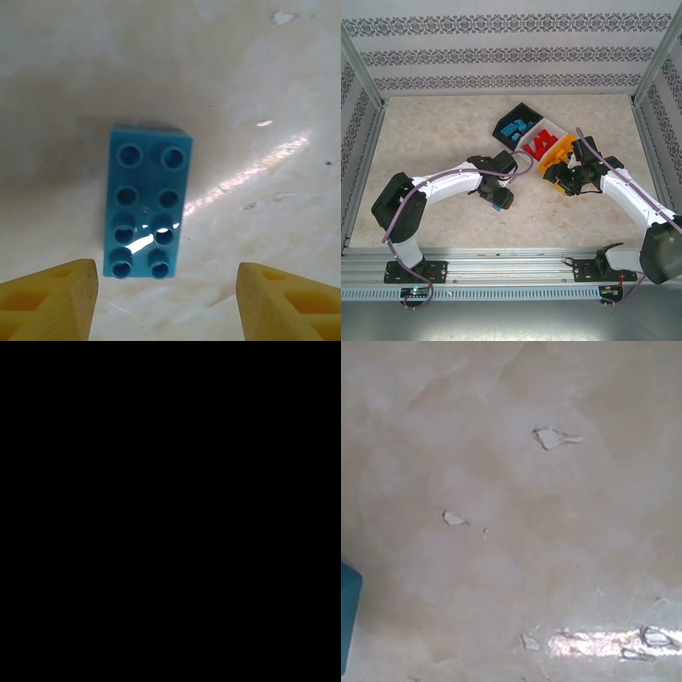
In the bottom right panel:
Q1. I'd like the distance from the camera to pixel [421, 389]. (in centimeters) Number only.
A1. 21.1

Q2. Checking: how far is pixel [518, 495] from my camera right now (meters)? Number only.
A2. 0.205

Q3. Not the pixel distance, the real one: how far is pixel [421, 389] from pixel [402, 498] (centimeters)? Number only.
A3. 4.5

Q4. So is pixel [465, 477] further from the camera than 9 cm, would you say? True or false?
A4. true

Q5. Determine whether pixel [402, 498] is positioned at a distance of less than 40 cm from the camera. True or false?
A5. true

